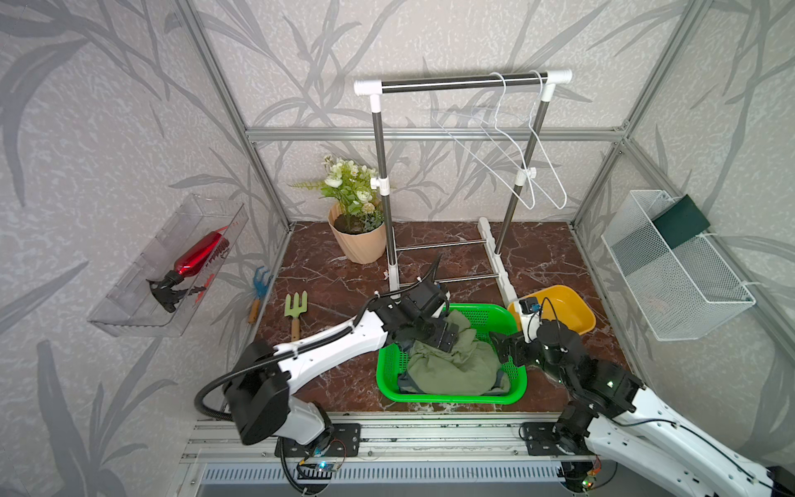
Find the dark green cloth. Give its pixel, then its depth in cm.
(673, 224), 74.8 cm
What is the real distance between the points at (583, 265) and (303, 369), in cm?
102.2
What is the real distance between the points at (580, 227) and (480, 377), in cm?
81.7
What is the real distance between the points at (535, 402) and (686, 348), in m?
0.403
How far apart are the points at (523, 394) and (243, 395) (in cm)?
60.4
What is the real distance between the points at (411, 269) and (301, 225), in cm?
50.0
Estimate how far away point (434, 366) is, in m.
0.769
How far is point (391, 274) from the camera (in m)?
1.018
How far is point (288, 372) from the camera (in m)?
0.429
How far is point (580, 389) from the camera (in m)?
0.529
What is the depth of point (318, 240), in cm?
118.1
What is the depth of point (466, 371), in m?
0.746
